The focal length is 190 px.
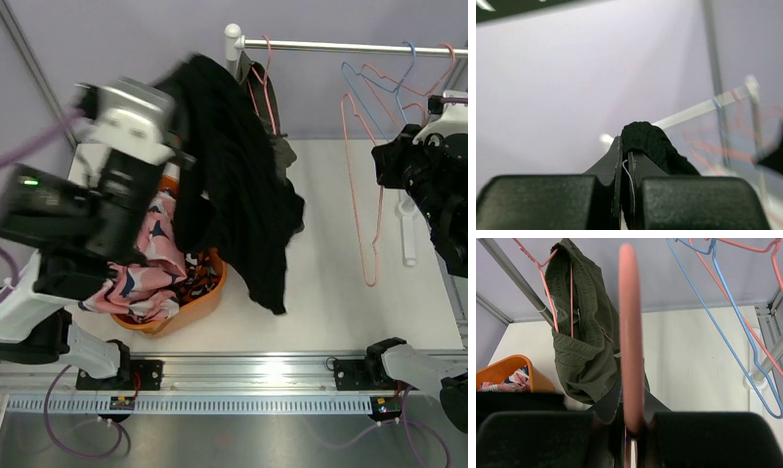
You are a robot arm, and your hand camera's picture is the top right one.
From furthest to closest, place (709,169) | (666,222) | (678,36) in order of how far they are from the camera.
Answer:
1. (709,169)
2. (678,36)
3. (666,222)

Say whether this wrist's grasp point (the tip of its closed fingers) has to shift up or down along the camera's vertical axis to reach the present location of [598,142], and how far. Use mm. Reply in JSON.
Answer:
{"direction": "down", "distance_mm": 91}

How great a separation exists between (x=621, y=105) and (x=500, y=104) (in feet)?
1.40

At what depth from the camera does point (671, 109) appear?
0.86 m

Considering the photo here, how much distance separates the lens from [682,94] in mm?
863

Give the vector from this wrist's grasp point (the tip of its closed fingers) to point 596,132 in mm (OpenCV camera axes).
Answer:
(-135, 45, 617)

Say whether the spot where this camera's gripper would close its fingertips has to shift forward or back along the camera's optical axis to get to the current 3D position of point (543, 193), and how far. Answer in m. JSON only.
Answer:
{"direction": "back", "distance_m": 0.117}

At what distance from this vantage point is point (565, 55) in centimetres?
64.5

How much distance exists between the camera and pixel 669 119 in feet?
1.74

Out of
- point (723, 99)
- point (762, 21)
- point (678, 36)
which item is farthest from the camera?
point (678, 36)

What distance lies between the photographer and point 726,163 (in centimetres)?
106.2

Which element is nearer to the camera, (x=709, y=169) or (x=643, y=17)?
(x=643, y=17)

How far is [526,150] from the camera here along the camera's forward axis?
2.261 ft

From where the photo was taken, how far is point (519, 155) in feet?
2.25

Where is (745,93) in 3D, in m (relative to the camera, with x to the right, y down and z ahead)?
(0.369, -0.075, 0.591)

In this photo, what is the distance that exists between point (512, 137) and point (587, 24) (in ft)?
1.57

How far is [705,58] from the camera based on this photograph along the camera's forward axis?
853 mm

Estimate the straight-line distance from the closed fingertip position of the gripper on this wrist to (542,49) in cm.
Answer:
59.7

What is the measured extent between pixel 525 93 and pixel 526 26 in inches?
8.35

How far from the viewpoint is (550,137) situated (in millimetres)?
707

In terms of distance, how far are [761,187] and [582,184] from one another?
91.0 centimetres

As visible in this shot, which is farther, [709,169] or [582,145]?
[709,169]

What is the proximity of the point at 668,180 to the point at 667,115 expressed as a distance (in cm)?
84.8

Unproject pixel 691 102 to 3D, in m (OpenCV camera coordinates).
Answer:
(0.292, -0.067, 0.894)

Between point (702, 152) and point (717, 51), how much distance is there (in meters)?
0.53

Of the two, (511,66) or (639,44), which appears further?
(639,44)

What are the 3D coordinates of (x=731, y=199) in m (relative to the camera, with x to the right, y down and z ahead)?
(0.017, 0.014, 0.031)
